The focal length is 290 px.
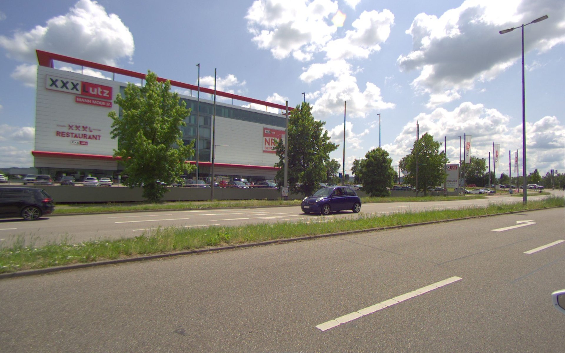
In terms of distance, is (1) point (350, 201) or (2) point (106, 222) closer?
(2) point (106, 222)

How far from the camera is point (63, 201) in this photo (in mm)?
19560

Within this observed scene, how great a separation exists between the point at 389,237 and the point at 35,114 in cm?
8071

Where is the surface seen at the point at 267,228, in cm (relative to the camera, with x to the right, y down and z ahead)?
(-44, 120, 723)

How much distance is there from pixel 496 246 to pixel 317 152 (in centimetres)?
2405

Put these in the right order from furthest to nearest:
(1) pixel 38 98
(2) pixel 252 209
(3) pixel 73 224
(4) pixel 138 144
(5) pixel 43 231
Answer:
(1) pixel 38 98
(4) pixel 138 144
(2) pixel 252 209
(3) pixel 73 224
(5) pixel 43 231

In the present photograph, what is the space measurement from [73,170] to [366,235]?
7857 cm

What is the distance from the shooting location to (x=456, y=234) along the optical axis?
27.2 feet

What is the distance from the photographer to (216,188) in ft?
105

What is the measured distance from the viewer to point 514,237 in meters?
7.98

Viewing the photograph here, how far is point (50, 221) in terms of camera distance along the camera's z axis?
1119 cm

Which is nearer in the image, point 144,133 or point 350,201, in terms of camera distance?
point 350,201

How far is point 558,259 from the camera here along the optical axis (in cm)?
563

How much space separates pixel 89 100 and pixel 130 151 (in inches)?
2277

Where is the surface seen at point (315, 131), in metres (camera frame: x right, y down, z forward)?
(3.27, -4.90, 31.15)

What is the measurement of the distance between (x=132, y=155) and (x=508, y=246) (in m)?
24.6

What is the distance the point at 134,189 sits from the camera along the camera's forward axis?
2714 centimetres

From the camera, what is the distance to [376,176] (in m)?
38.9

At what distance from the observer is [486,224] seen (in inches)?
397

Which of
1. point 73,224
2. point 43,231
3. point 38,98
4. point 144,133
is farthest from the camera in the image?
point 38,98

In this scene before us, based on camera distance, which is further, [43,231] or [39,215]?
[39,215]

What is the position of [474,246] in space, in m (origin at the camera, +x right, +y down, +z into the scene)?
(4.40, 1.51, 6.73)

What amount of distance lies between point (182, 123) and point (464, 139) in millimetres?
52588
